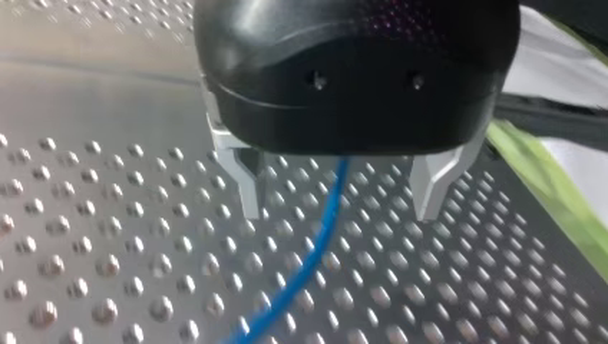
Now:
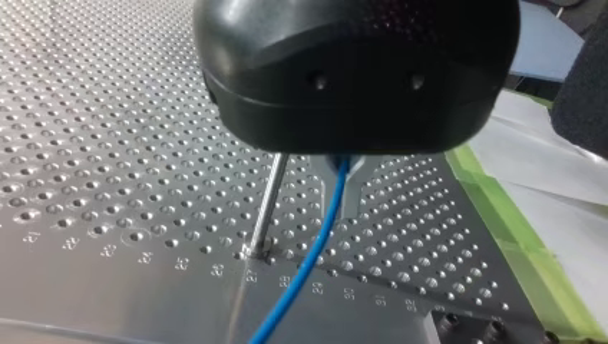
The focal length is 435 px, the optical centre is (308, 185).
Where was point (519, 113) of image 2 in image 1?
out of view
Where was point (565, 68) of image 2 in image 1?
out of view
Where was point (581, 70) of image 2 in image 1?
out of view
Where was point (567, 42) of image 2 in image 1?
out of view
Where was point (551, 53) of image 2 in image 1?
out of view
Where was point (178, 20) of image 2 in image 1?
out of view
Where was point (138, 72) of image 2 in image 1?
out of view
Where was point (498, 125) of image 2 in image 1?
out of view
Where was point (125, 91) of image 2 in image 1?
out of view
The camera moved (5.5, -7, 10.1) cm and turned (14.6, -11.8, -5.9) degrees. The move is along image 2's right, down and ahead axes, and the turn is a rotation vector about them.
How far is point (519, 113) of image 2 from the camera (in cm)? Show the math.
Same point in image 1: out of view, so can't triangulate
Estimated depth ≈ 74.9 cm
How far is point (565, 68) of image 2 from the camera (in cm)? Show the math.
Same point in image 1: out of view, so can't triangulate
Estimated depth ≈ 94.1 cm
